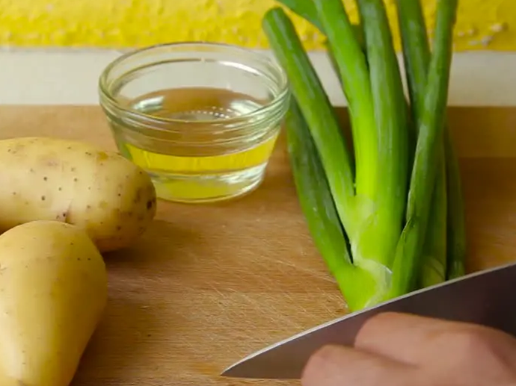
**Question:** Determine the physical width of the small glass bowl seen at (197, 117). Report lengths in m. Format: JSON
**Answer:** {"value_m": 0.089}

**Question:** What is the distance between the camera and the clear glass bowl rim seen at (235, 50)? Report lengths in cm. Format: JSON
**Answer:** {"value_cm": 72.9}

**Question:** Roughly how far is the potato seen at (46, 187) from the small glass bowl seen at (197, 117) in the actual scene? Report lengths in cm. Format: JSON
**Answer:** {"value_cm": 12.6}

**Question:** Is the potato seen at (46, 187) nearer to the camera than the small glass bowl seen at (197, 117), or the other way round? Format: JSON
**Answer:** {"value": "potato"}

